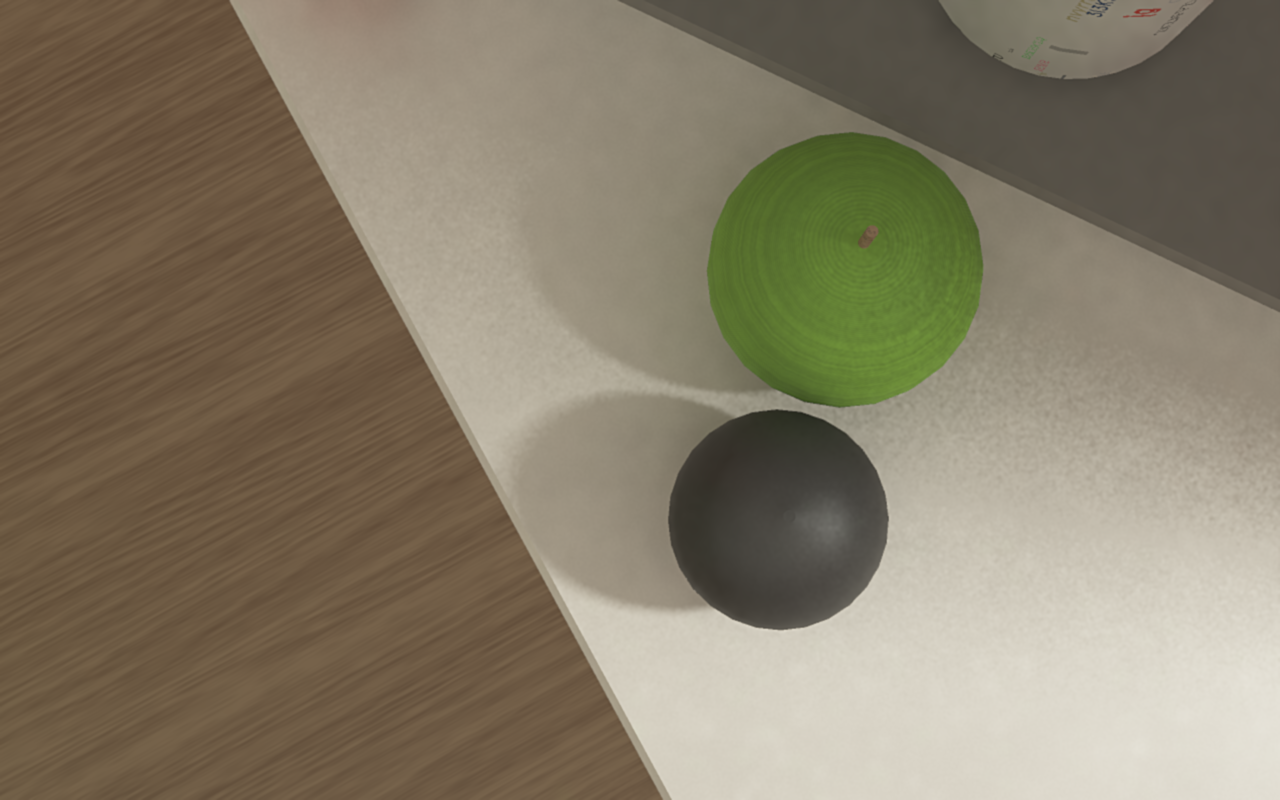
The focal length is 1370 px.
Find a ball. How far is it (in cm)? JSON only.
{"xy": [778, 519], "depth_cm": 28.7}
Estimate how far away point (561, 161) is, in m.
0.346
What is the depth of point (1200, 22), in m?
0.342
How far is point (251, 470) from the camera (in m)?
1.096
